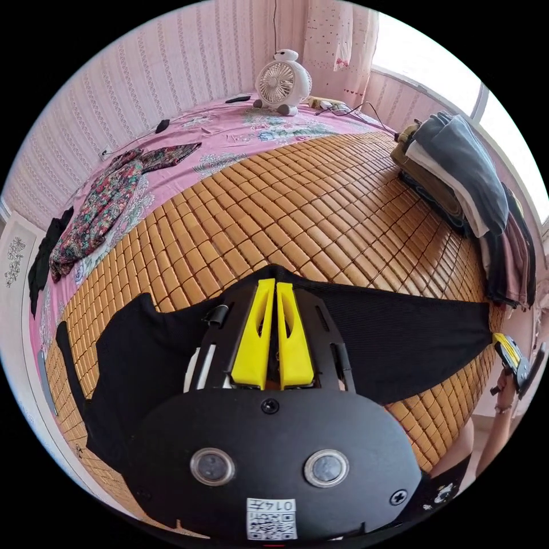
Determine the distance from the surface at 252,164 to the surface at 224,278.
272mm
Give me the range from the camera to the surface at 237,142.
353mm
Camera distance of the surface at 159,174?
323mm
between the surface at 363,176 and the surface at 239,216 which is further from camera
the surface at 363,176
